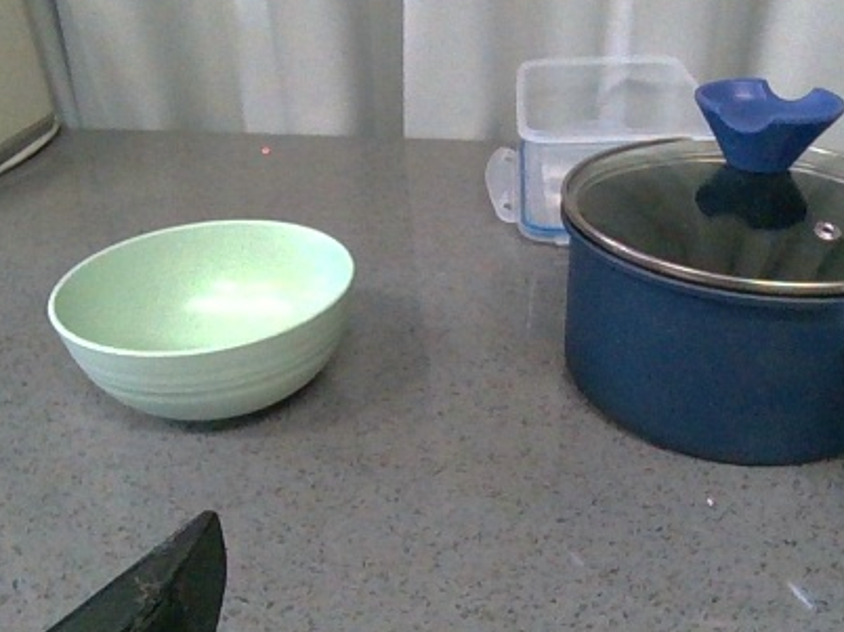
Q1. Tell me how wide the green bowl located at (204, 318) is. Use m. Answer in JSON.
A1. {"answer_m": 0.125}

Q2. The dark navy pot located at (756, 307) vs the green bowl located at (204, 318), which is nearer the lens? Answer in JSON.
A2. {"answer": "dark navy pot"}

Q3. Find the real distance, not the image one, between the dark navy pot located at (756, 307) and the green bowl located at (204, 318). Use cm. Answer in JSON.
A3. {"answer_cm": 28.1}

